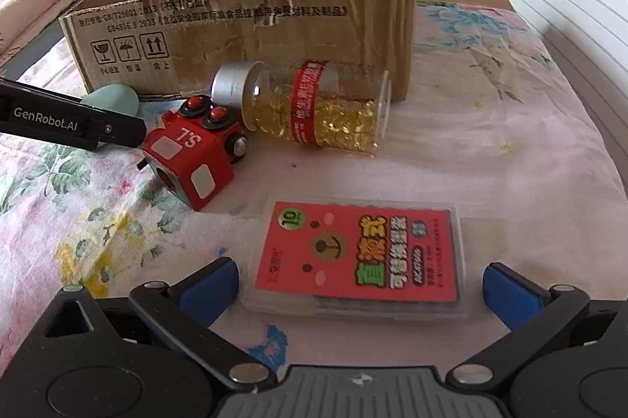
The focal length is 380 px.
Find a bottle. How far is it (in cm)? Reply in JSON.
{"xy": [311, 101], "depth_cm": 18.1}
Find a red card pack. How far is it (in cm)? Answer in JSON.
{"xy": [387, 259], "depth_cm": 14.8}
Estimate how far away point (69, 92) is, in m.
0.261
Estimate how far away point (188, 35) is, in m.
0.206
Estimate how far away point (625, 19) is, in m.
0.318
